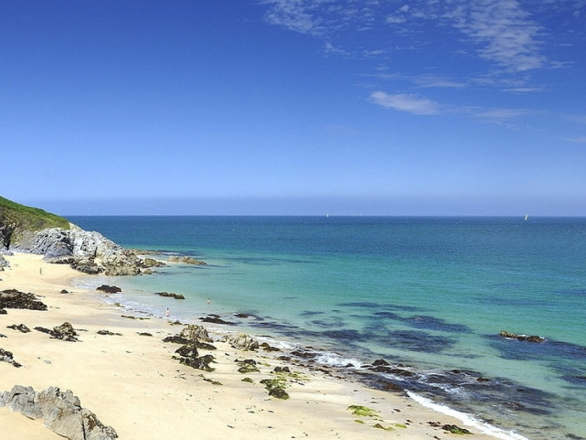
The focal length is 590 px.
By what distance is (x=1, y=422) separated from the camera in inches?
435

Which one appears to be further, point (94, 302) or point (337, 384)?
point (94, 302)

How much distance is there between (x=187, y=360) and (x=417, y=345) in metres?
14.3

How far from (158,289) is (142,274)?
1006 centimetres

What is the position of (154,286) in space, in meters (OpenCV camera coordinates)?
(-11.42, 5.54, 47.32)

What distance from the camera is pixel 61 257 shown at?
56801 millimetres

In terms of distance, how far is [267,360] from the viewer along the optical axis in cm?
2536

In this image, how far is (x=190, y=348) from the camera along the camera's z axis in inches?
911

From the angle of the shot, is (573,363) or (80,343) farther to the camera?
(573,363)

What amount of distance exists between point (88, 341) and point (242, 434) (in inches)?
426

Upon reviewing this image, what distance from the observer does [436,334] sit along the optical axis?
117 feet

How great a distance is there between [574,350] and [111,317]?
23.2 meters

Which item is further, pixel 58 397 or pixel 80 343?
pixel 80 343

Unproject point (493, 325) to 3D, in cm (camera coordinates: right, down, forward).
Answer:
(1127, 664, 3973)

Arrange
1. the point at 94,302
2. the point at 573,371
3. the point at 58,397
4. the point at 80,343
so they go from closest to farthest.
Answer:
the point at 58,397 < the point at 80,343 < the point at 573,371 < the point at 94,302

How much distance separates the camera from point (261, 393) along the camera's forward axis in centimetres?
1954

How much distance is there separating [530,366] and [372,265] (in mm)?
47810

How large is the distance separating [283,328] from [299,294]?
1461cm

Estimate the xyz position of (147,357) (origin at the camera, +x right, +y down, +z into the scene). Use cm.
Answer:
(-558, 531, 2178)

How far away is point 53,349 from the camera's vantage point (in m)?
19.6

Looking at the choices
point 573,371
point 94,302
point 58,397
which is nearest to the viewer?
point 58,397

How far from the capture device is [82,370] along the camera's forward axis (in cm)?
1783

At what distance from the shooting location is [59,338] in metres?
21.9
